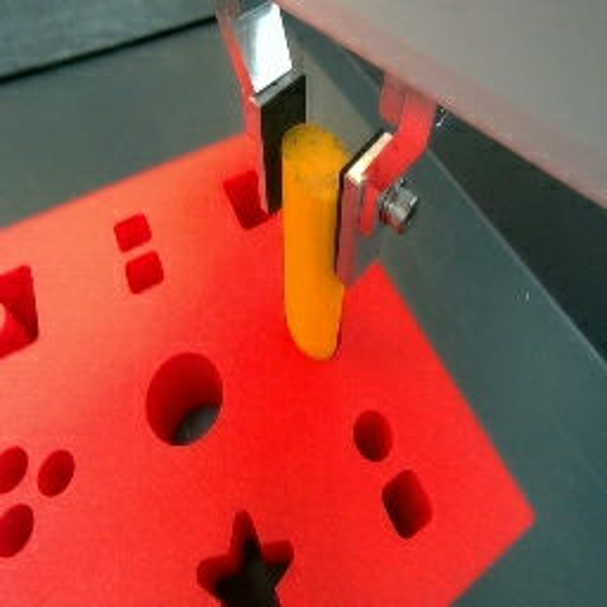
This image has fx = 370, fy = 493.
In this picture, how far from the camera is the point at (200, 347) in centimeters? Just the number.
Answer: 18.3
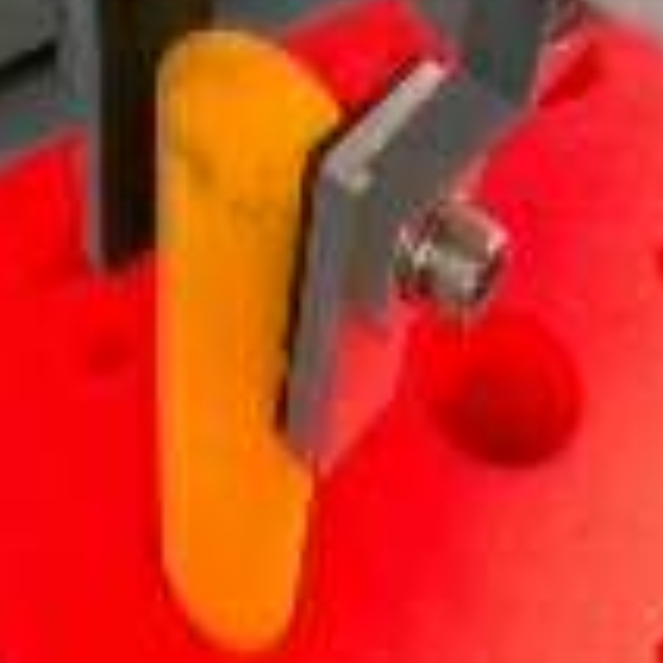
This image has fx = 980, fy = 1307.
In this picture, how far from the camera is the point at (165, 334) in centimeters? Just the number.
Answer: 14.8
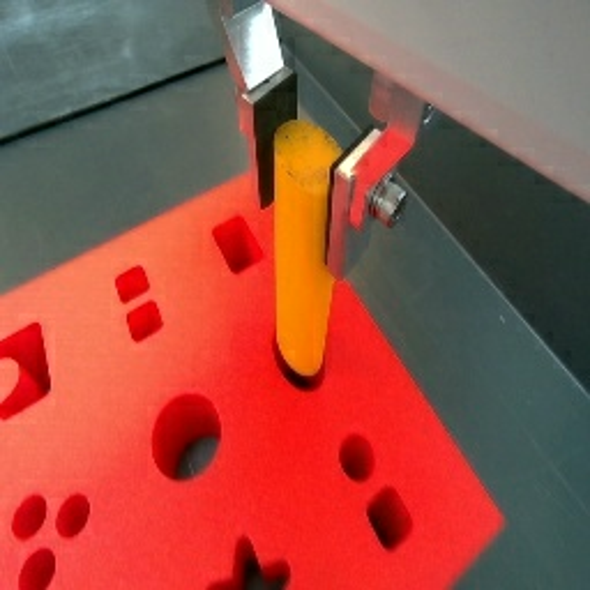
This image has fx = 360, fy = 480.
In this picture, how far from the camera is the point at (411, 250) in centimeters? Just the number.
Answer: 31.0
